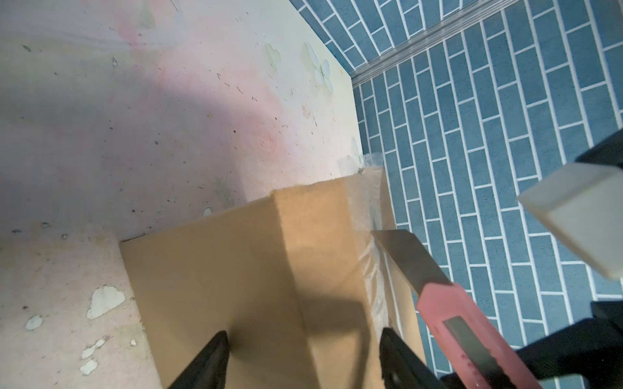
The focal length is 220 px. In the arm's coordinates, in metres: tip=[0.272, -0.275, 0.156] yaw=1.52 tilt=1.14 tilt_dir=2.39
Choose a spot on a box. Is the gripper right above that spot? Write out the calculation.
Box: at (277, 272)
Where the gripper would land: (301, 339)
Error right in the picture ≈ -0.027 m
Error up in the picture ≈ 0.025 m
Picture right, in the arm's axes = (cos(yaw), sin(yaw)) = (cos(1.52), sin(1.52)) = (0.051, 0.999)
Picture up, in the arm's axes = (-sin(yaw), cos(yaw)) = (-0.999, 0.051)
Move = error right × picture right + error up × picture up = -0.027 × (0.051, 0.999) + 0.025 × (-0.999, 0.051) = (-0.026, -0.026) m
Target = tip + move = (0.272, -0.275) + (-0.026, -0.026) = (0.246, -0.301) m
Length of the move = √((-0.026)² + (-0.026)²) = 0.037 m
Lined up (within 0.02 m)? 0.037 ≥ 0.02, so no
